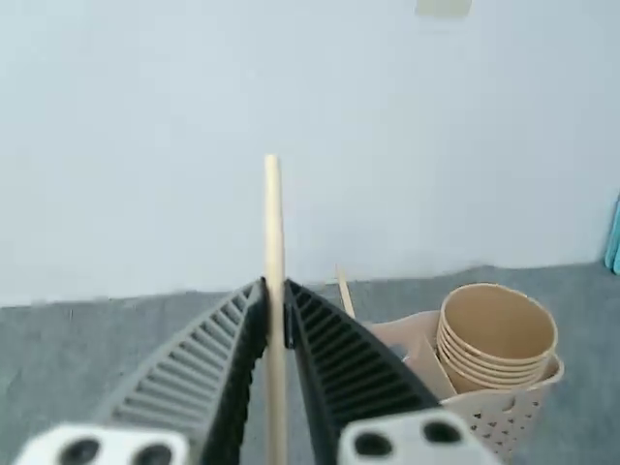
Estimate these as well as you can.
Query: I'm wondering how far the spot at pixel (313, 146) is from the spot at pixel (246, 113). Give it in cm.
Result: Approx. 8.1cm.
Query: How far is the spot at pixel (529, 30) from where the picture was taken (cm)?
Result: Approx. 45.6cm.
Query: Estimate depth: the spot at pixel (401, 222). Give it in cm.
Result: Approx. 56.2cm.
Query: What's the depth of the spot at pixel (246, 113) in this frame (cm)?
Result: Approx. 46.1cm.
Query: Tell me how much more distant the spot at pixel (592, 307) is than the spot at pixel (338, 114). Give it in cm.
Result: Approx. 9.8cm.
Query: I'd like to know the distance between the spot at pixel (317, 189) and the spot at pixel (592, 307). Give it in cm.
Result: Approx. 39.3cm.
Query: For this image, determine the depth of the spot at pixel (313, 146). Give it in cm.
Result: Approx. 49.0cm.
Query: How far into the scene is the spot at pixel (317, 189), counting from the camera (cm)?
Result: Approx. 51.9cm.
